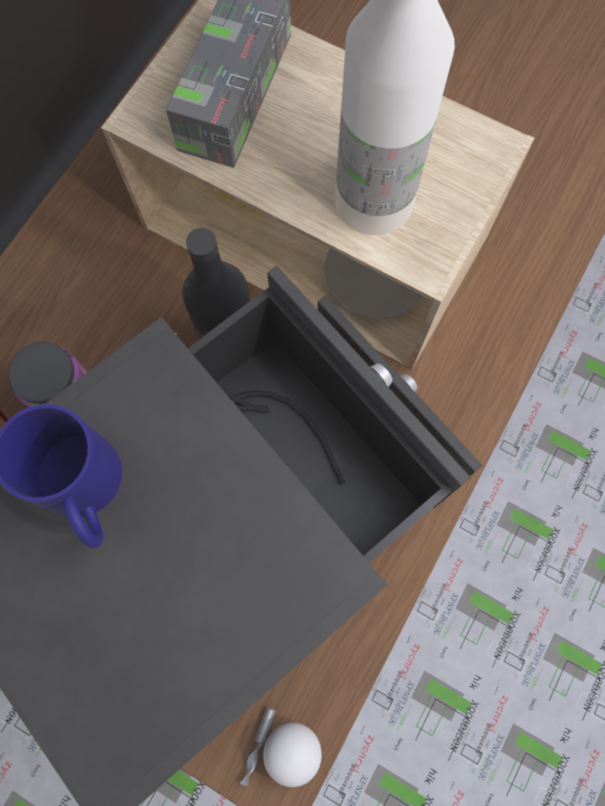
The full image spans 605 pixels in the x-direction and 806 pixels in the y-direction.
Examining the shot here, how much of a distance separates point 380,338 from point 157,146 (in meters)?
0.383

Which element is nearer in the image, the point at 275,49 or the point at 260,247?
the point at 275,49

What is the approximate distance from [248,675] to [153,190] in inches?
27.26

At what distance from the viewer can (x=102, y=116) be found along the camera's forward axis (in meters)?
1.147

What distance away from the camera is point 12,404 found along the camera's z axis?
38.67 inches

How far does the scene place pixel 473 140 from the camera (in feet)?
2.714

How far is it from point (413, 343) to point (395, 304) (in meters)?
0.060

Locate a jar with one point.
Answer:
(42,372)

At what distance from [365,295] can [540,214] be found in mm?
295

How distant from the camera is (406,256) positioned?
2.581 ft

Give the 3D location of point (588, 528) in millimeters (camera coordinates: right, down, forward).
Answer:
(675, 296, 1698)

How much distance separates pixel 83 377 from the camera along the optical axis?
2.098 feet

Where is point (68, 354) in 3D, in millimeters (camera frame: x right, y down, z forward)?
(-294, -61, 908)

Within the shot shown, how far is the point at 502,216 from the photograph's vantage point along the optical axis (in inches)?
41.66

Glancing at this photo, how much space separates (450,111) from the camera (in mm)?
839

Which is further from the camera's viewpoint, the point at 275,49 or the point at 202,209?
the point at 202,209

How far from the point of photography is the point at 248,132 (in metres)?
0.828

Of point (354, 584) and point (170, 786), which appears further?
point (170, 786)
